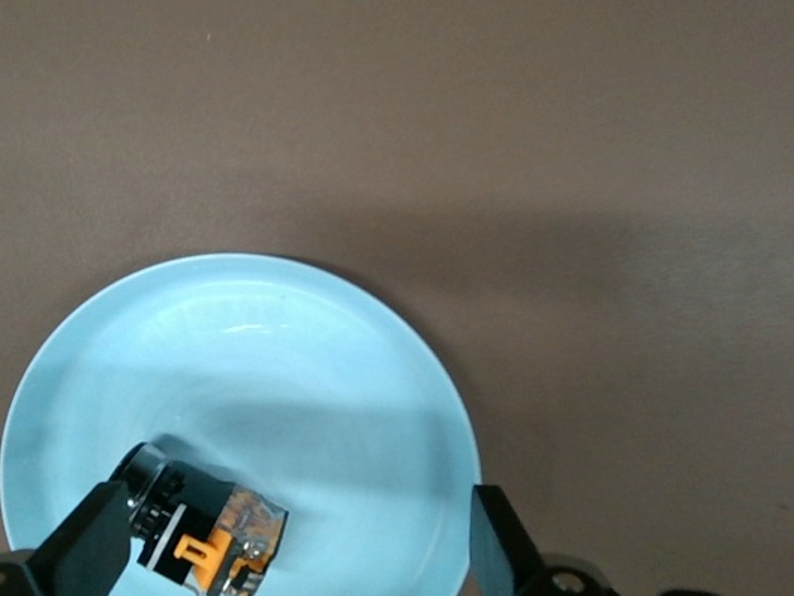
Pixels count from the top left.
Prompt: Relative to where the hand is now, is the blue plate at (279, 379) left or right?
1: left
2: right
Response: 1

Prompt: From the gripper's perspective, how far above or below its aim is the blue plate?
1: 0.9 in down
2: 0.9 in up
Response: 2

